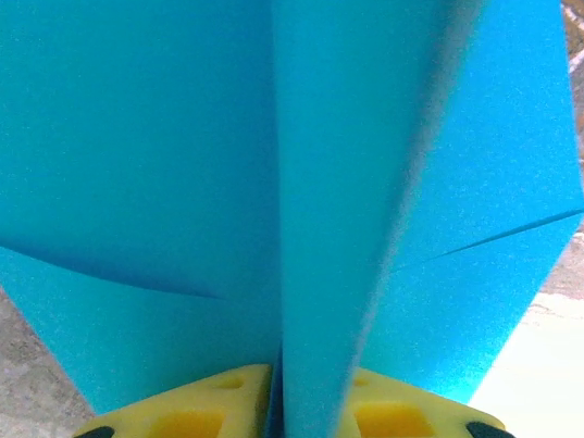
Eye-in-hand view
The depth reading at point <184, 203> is 2.9 inches.
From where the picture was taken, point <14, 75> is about 2.5 inches away.
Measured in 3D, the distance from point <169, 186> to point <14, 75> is 1.1 inches.
